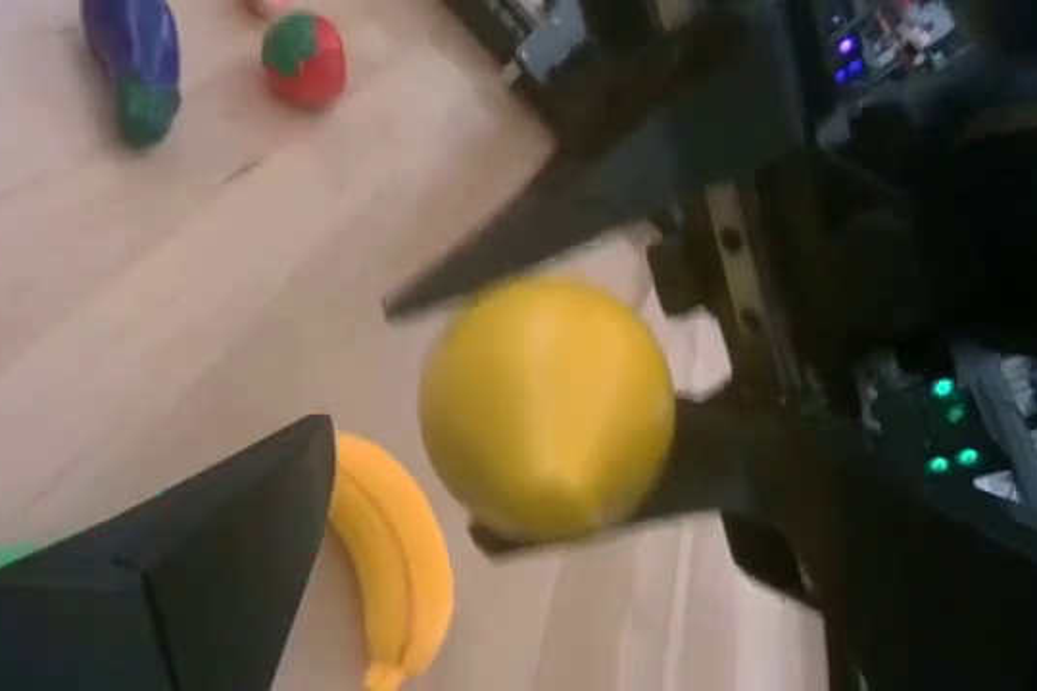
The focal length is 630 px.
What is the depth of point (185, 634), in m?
0.06
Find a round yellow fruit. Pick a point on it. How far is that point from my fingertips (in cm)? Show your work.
Where the fingertips would meet: at (536, 446), depth ~ 10.9 cm
Round yellow fruit: at (544, 390), depth ~ 9.3 cm
Ahead = object depth - fingertip depth = 9.3 - 10.9 = -1.6 cm
Right of the fingertips ~ 0.0 cm
Down from the fingertips ~ -1.1 cm
Total distance = sqrt(ahead**2 + right**2 + down**2) = sqrt((-1.6)**2 + 0.0**2 + (-1.1)**2) = 1.9 cm
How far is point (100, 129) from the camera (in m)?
0.26
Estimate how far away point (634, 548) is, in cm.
36.0
